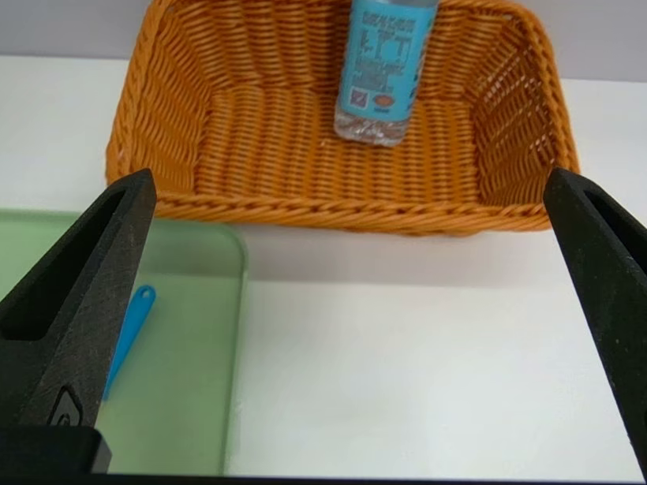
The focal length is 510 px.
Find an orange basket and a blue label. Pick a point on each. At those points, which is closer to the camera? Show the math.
Orange basket: pixel (224, 117), depth ≈ 42.6 cm
Blue label: pixel (389, 27), depth ≈ 32.9 cm
Compare the depths: 32.9 < 42.6
Closer: blue label
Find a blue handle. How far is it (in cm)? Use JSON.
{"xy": [147, 300], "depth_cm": 34.2}
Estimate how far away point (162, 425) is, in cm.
32.3
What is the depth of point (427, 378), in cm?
33.9
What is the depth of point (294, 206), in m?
0.302
